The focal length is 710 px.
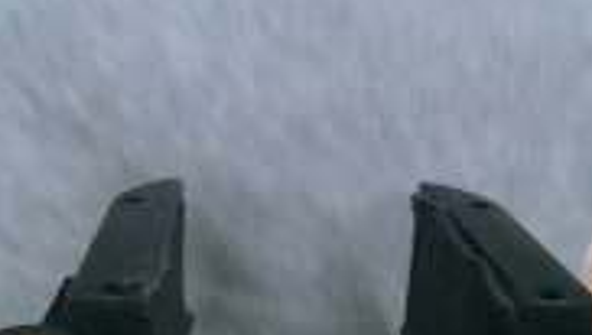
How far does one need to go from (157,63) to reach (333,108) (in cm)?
3.2

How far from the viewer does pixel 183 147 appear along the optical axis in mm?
105

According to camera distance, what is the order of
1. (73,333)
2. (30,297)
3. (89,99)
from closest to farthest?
(73,333)
(30,297)
(89,99)

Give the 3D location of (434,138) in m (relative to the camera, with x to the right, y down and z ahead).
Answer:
(0.022, -0.005, 0.118)

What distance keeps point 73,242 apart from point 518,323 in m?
0.060

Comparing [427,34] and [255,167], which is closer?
[255,167]

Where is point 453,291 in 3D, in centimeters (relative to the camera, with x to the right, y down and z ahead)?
(1.9, 1.5, 8.7)

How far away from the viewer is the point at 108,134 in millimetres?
108

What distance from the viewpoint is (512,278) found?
76mm

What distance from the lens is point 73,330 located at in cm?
6.9

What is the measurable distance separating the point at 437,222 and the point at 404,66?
1.97 inches

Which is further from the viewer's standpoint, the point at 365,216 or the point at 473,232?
the point at 365,216

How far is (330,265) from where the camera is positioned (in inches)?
4.06

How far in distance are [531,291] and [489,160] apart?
1.93 inches

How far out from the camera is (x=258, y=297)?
0.328 feet

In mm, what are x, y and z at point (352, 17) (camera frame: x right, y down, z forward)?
(10, -28, 138)

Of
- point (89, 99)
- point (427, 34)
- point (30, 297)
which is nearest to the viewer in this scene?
point (30, 297)

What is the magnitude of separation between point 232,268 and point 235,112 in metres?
0.032

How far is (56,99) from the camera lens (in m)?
0.121

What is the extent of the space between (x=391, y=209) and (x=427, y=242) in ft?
0.049

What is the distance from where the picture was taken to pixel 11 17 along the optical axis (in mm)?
126

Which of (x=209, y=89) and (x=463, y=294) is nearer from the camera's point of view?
(x=463, y=294)

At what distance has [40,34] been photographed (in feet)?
0.410
